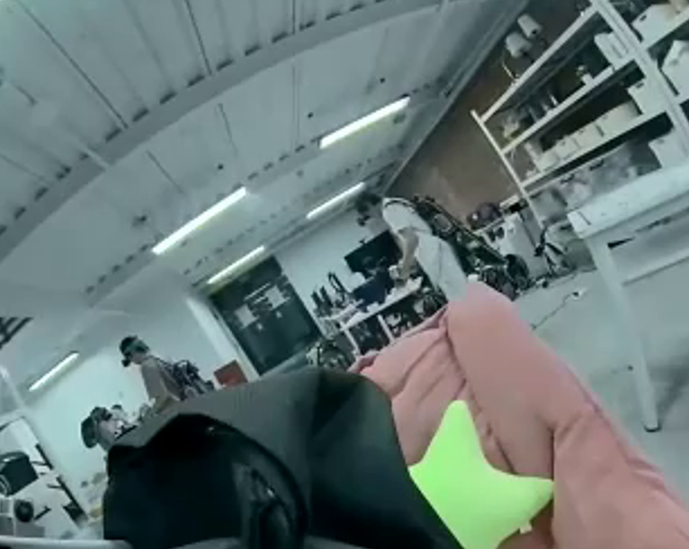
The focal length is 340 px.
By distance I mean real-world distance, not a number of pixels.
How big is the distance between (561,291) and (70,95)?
13.531ft

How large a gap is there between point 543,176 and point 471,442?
374.9 cm

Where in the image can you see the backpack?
(269, 451)

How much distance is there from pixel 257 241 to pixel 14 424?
13.859 ft

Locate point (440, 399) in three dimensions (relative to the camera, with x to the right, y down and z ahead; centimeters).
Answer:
(19.5, 23.5, 63.7)

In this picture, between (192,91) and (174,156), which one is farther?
(174,156)

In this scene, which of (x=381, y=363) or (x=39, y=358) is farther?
(x=39, y=358)

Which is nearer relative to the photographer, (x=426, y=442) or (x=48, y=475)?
(x=426, y=442)

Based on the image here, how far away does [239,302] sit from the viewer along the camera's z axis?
511.9cm

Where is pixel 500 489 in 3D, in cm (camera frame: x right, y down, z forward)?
(27.7, 33.3, 47.9)

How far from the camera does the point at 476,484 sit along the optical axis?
19.18 inches

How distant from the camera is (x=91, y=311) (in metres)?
3.660

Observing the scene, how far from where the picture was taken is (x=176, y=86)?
7.620 feet

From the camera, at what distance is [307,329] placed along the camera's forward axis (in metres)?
5.238

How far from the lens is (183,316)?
14.401 ft

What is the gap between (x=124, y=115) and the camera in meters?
2.176

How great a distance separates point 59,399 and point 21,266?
94.79 inches

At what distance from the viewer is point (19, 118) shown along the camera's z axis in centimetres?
148.6
